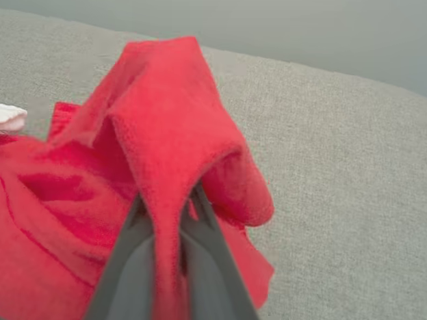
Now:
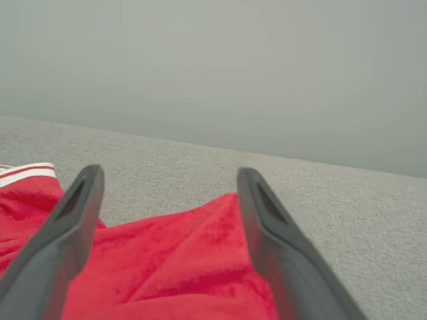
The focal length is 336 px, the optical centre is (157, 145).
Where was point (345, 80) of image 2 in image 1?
out of view
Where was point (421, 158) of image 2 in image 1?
[364, 43]
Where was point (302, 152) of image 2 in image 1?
[239, 33]
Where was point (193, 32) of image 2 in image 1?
out of view
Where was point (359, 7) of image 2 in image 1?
out of view
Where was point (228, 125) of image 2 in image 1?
out of view
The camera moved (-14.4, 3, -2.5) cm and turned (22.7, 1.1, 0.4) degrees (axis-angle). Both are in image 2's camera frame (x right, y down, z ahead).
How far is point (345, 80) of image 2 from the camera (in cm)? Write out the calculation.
Same point in image 1: out of view, so can't triangulate
Depth by eye ≈ 54.6 cm
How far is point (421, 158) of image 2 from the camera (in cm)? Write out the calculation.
Same point in image 1: (364, 43)
Lens distortion: too large to triangulate
Depth by eye ≈ 56.5 cm
